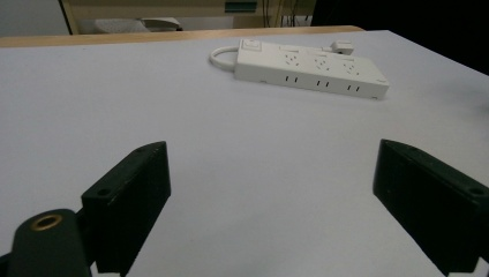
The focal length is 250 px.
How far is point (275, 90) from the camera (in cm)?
33.4
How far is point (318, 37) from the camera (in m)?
0.520
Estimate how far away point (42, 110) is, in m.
0.247
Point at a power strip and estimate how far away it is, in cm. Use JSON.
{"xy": [311, 72], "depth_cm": 33.4}
